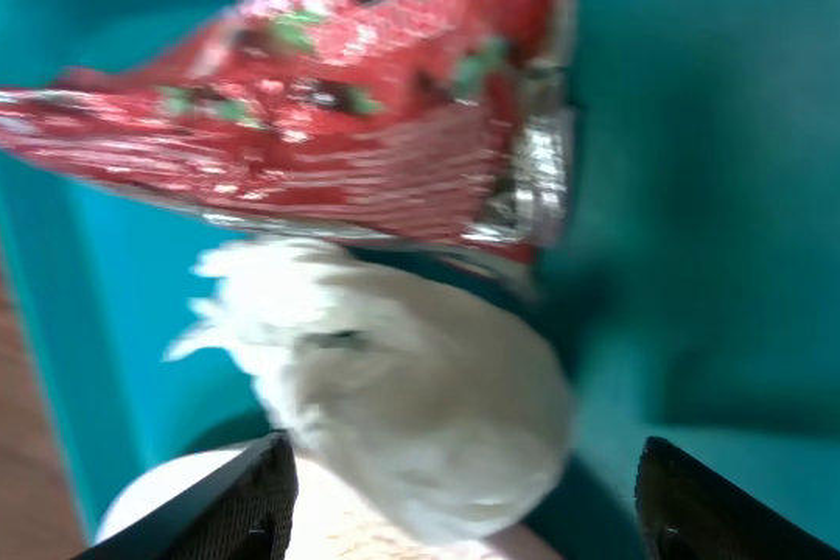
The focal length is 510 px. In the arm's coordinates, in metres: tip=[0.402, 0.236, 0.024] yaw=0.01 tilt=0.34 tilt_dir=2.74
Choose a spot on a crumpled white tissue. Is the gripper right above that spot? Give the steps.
Crumpled white tissue: pixel (406, 389)
Going straight down, the gripper lands at: (462, 463)
Error right in the picture: about -0.010 m
Error up in the picture: about 0.014 m
Picture right, in the arm's axes = (cos(yaw), sin(yaw)) = (cos(0.01), sin(0.01)) = (1.000, 0.010)
Picture up, in the arm's axes = (-sin(yaw), cos(yaw)) = (-0.010, 1.000)
Move = error right * picture right + error up * picture up = -0.010 * (1.000, 0.010) + 0.014 * (-0.010, 1.000) = (-0.010, 0.014) m
New position = tip + move = (0.402, 0.236) + (-0.010, 0.014) = (0.392, 0.250) m
Distance to move = sqrt((-0.010)^2 + 0.014^2) = 0.017 m
Lined up (within 0.02 m)? 0.017 < 0.02, so yes
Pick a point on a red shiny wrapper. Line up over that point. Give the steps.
Red shiny wrapper: pixel (315, 108)
Going straight down, the gripper lands at: (462, 463)
Error right in the picture: about -0.032 m
Error up in the picture: about 0.063 m
Picture right, in the arm's axes = (cos(yaw), sin(yaw)) = (cos(0.01), sin(0.01)) = (1.000, 0.010)
Picture up, in the arm's axes = (-sin(yaw), cos(yaw)) = (-0.010, 1.000)
Move = error right * picture right + error up * picture up = -0.032 * (1.000, 0.010) + 0.063 * (-0.010, 1.000) = (-0.033, 0.063) m
New position = tip + move = (0.402, 0.236) + (-0.033, 0.063) = (0.369, 0.299) m
Distance to move = sqrt((-0.033)^2 + 0.063^2) = 0.071 m
Already lined up (within 0.02 m)? 0.071 >= 0.02, so no
